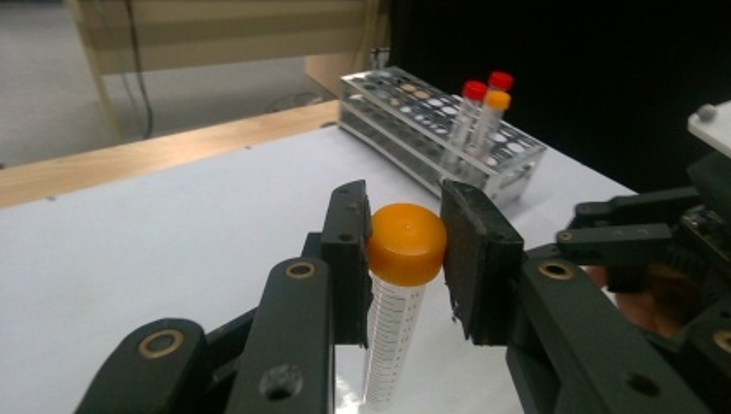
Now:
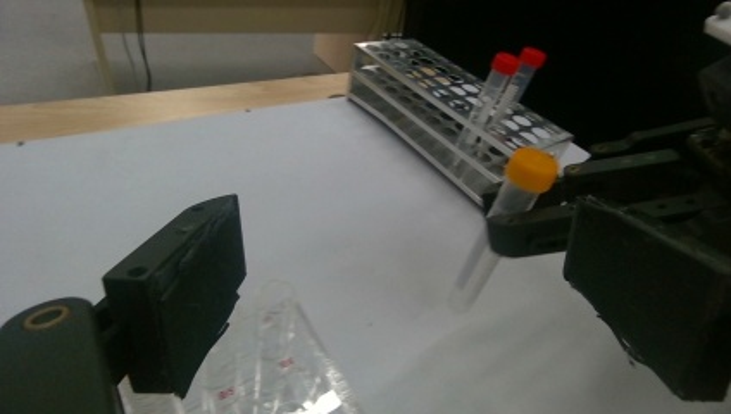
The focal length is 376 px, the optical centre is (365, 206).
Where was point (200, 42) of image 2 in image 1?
[196, 72]
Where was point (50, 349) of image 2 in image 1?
on the gripper
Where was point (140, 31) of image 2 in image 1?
[139, 70]
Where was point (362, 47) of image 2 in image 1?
[348, 80]
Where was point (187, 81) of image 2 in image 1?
[186, 112]
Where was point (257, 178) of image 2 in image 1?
[262, 211]
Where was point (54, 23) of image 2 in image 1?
[55, 67]
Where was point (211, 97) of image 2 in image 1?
[213, 137]
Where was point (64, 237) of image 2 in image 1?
[99, 280]
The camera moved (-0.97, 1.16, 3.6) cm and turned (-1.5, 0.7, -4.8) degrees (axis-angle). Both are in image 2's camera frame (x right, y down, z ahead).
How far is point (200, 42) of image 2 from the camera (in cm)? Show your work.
Same point in image 1: (196, 72)
Lens distortion: small
With the camera's turn undone = (196, 72) rotated by (1.5, -0.7, 4.8) degrees = (201, 46)
Parallax in y = 46 - 42 = 4 px, too small to triangulate
Depth ≈ 216.0 cm
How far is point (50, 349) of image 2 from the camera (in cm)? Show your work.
Same point in image 1: it moves with the camera, so can't triangulate
Depth ≈ 5.3 cm
